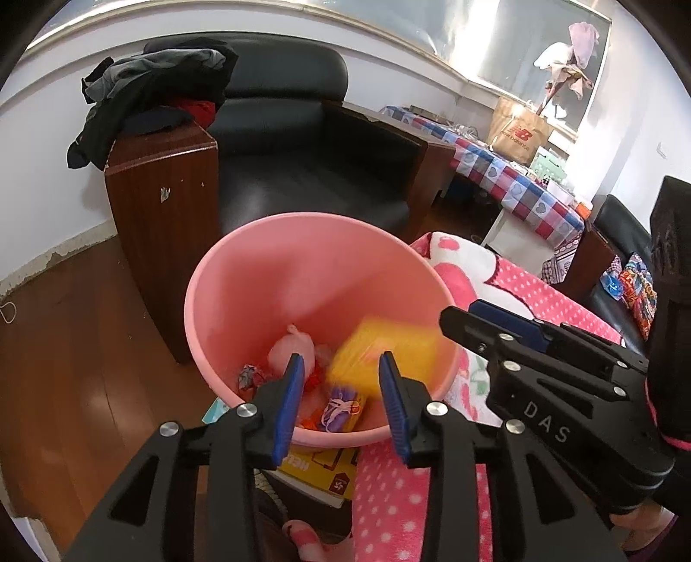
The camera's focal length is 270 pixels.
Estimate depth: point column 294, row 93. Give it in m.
0.76
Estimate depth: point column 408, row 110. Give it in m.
1.40
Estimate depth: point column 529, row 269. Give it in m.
1.15
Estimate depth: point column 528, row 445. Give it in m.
0.05
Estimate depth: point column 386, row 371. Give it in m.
0.11
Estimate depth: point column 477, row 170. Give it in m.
1.13
